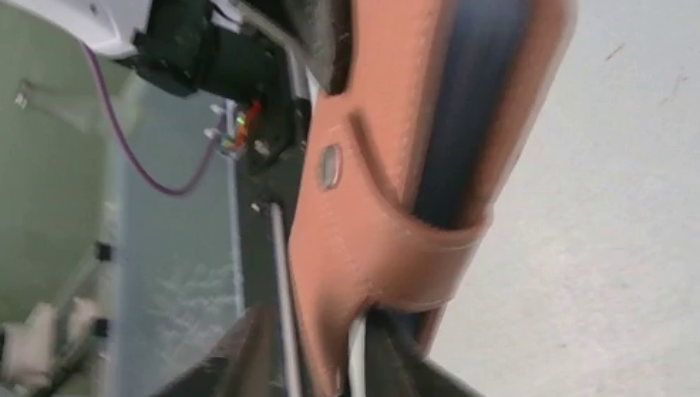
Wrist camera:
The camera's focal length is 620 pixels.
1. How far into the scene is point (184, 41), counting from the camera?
0.523 meters
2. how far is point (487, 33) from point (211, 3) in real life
0.491 meters
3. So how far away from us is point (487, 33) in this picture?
0.097 meters
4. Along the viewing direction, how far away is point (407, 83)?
0.102 meters
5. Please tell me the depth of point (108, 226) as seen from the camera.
0.963 meters
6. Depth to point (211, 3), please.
0.544 meters
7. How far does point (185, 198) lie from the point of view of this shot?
0.720 meters
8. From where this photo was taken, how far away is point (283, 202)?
0.535 meters
